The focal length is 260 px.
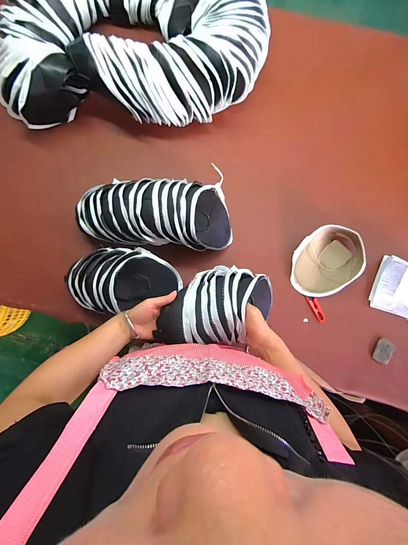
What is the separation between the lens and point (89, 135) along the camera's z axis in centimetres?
86.0

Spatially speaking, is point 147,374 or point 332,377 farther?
point 332,377

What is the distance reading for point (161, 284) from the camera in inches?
28.87

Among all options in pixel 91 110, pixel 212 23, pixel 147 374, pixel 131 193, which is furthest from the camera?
pixel 91 110

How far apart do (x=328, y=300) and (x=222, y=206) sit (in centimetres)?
40.1

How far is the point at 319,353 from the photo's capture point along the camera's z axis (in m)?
0.728

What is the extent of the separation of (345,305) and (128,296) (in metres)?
0.600

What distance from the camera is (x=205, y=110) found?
757 mm

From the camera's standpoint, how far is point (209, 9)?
71.3 centimetres

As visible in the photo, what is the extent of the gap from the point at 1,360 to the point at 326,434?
1.707 meters

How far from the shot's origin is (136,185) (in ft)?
2.169

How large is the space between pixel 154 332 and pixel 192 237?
248mm

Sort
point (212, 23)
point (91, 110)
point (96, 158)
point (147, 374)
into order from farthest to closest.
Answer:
point (96, 158) > point (91, 110) > point (212, 23) > point (147, 374)

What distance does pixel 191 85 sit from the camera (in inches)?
27.74

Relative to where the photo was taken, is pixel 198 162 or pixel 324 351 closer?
pixel 324 351

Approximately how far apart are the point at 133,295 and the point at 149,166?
43.0cm

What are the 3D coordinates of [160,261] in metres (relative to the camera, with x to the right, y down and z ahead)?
(-0.121, -0.031, 0.715)

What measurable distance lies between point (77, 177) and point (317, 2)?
2.089 meters

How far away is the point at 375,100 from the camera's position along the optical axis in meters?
0.859

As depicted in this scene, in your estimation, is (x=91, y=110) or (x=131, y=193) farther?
(x=91, y=110)

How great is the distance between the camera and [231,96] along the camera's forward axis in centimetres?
73.1

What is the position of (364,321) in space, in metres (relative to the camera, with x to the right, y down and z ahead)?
(0.449, 0.136, 0.728)

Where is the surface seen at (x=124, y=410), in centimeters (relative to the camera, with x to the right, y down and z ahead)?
(-8.2, 14.2, 26.8)
